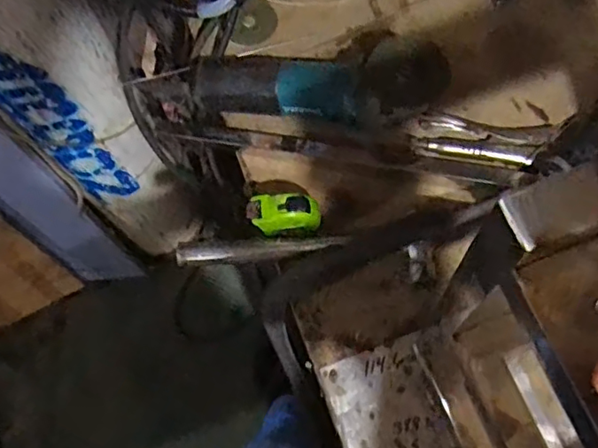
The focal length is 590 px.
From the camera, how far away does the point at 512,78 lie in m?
0.716

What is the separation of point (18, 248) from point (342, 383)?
998mm

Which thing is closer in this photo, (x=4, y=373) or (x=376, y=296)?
(x=376, y=296)

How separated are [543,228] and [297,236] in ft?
1.406

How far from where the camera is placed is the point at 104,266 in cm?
145.7

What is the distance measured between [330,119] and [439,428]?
348mm

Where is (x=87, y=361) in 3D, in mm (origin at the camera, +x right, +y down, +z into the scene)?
(-518, 338, 1489)

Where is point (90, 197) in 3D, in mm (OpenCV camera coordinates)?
(-419, -53, 1224)

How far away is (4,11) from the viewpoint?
0.787 m

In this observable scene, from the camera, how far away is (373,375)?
602mm

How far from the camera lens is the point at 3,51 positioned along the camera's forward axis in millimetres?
841

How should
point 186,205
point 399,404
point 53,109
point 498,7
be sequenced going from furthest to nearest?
point 186,205 > point 53,109 > point 498,7 > point 399,404

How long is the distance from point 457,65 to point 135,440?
1.185 meters

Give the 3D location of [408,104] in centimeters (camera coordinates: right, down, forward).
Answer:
(11.8, -12.9, 63.0)

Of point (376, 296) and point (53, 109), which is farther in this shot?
point (53, 109)

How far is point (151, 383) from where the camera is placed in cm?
147.6

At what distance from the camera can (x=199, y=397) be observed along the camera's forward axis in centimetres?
145.4

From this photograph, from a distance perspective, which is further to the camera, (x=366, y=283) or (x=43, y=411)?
(x=43, y=411)

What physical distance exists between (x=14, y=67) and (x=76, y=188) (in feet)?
1.001

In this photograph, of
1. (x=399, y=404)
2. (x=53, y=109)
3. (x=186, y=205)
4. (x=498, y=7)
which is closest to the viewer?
(x=399, y=404)

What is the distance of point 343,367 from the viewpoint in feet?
1.997

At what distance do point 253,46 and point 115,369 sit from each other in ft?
3.372

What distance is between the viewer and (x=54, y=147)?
3.409 feet
